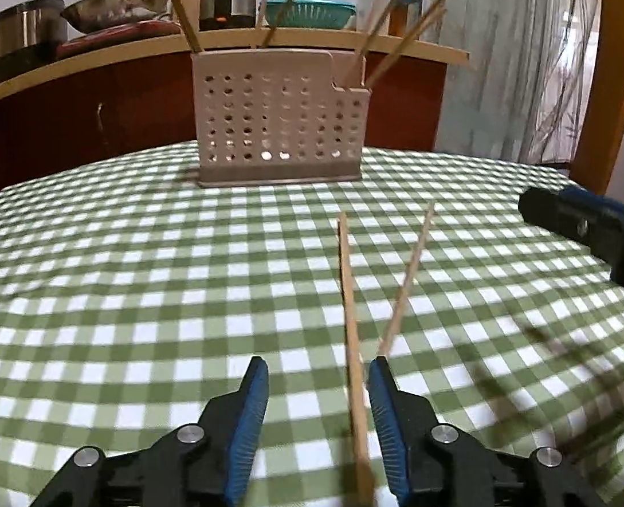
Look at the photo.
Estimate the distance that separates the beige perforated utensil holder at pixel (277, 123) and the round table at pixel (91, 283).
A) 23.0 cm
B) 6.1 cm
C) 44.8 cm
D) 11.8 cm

A)

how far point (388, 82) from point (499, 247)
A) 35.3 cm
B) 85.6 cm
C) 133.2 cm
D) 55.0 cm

D)

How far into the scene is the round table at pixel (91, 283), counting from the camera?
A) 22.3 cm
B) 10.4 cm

A)

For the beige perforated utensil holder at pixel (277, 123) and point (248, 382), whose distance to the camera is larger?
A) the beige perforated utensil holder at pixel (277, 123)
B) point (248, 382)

A)

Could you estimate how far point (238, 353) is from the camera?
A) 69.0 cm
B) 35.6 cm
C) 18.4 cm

C)

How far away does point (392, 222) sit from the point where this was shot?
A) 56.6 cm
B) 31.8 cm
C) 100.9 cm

B)

